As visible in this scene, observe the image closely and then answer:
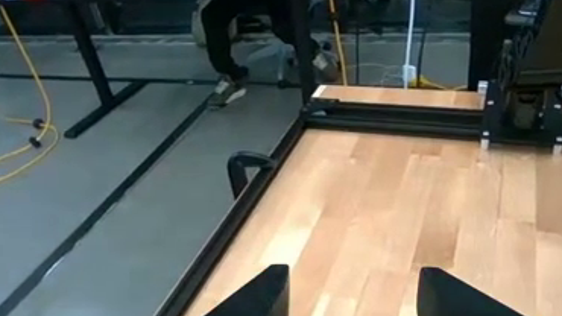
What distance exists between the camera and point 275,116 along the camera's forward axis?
2750 mm

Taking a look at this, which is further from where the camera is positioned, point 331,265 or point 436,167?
point 436,167

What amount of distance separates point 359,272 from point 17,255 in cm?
192.2

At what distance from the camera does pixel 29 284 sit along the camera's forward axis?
1.90 meters

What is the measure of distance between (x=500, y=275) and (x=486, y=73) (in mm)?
694

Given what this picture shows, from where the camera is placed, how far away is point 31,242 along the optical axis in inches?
83.75

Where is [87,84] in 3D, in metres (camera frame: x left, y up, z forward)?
(1.334, 0.503, 3.527)

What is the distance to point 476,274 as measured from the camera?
54.5 centimetres

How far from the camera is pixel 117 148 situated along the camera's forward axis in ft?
8.87

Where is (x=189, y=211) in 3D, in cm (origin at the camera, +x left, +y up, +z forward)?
(39.4, -23.7, 214.2)

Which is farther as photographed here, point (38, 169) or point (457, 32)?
point (457, 32)

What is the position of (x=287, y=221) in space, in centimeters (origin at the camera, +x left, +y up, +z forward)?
(-1.1, -8.7, 67.2)

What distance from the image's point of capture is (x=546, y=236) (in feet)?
1.89

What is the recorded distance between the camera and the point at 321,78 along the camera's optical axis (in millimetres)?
2715

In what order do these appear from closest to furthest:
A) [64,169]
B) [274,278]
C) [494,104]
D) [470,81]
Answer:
[274,278] < [494,104] < [470,81] < [64,169]

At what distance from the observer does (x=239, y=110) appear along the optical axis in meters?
2.88

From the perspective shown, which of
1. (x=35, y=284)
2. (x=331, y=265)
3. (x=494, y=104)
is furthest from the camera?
(x=35, y=284)

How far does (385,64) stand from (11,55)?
3.18 meters

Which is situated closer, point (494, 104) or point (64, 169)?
point (494, 104)

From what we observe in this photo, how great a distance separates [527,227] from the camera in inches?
23.38

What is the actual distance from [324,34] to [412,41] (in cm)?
173.8

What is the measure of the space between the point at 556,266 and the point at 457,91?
0.43 metres

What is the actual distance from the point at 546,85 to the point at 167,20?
11.807ft
